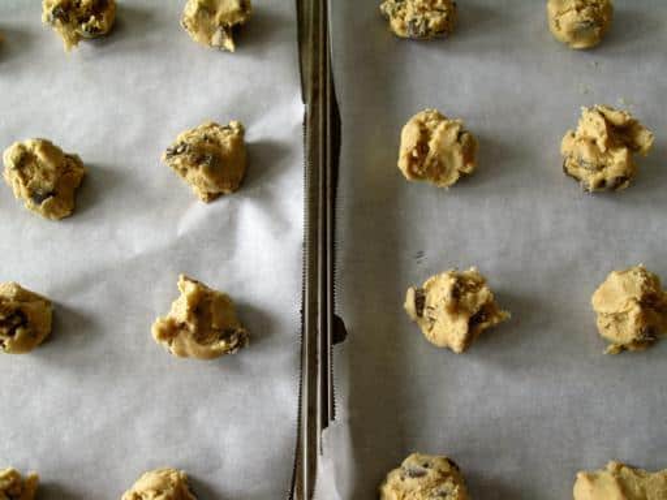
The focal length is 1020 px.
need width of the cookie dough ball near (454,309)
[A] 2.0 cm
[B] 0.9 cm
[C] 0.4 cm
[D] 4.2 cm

[D]

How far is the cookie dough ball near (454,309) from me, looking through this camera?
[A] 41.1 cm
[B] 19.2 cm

[A]

